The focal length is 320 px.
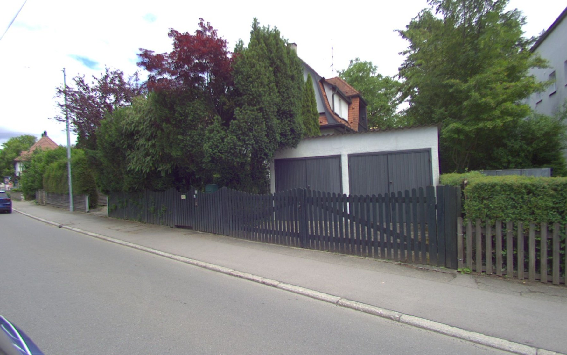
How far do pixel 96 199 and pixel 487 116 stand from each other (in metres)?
18.6

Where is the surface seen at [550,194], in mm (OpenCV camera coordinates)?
(3563, 224, 4360)

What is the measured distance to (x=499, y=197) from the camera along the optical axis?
472 centimetres

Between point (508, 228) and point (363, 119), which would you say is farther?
point (363, 119)

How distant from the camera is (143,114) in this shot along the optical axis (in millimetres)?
10008

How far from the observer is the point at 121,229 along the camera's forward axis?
424 inches

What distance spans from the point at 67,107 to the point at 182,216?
8.14 m

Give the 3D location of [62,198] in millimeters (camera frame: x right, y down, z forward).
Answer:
(-14567, 1323, 20424)

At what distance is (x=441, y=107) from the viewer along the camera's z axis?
12.8 metres

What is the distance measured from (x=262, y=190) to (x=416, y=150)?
16.0 ft

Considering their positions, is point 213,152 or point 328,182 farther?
point 328,182

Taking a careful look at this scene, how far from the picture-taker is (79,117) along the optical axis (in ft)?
43.4

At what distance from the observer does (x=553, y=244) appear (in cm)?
429

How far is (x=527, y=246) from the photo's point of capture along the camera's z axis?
4.74 m

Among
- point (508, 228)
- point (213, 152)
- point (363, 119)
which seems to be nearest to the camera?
point (508, 228)

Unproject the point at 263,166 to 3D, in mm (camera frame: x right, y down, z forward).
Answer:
(-648, -332, 10316)

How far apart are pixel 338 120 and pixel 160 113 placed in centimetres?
1211

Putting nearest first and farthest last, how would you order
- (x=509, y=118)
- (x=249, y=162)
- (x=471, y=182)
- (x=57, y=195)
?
(x=471, y=182)
(x=249, y=162)
(x=509, y=118)
(x=57, y=195)

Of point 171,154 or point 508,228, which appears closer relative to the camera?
point 508,228

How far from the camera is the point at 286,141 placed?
967cm

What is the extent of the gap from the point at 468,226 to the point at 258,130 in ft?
16.9

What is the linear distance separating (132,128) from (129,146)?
148 centimetres

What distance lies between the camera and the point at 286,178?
11.0 meters
